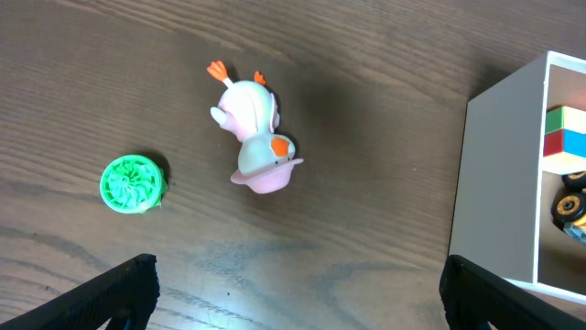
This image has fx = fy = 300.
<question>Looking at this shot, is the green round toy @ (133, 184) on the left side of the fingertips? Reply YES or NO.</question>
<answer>YES.</answer>
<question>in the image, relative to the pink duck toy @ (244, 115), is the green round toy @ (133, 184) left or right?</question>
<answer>left</answer>
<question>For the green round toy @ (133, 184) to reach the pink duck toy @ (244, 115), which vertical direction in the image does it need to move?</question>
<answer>up</answer>
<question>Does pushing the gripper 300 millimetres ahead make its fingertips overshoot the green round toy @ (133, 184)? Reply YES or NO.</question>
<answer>YES.</answer>
